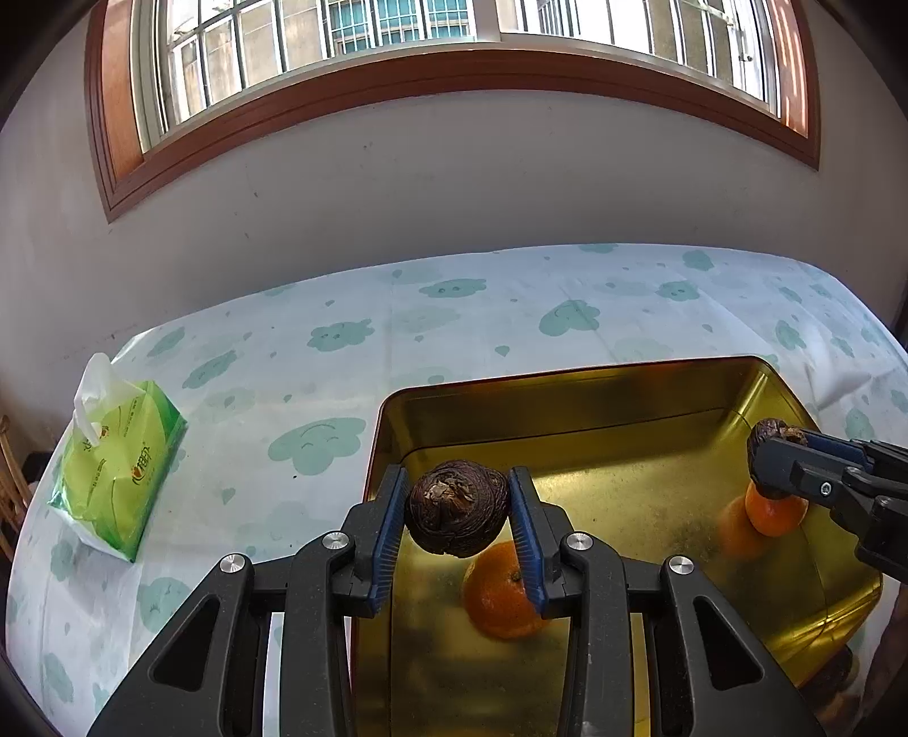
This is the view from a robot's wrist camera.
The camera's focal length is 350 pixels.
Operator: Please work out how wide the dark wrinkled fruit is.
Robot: It's about 3.3 cm across.
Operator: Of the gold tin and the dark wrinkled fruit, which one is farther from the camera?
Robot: The gold tin is the more distant one.
